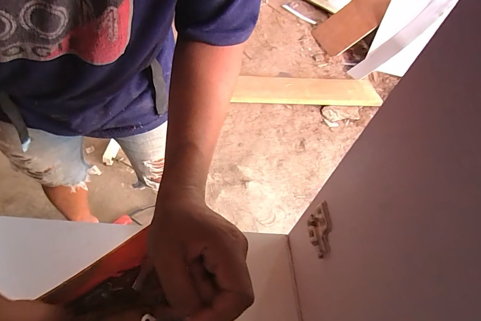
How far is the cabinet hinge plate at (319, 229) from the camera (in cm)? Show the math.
Edge pixels: (317, 205), (323, 258)
True size: about 5.6 cm
Size in the image = sqrt((323 - 317)^2 + (258 - 205)^2) = 53 px
Focal length: about 290 px
Distance = focal length * true size / size in the image = 290 * 5.6 / 53 = 30.6 cm
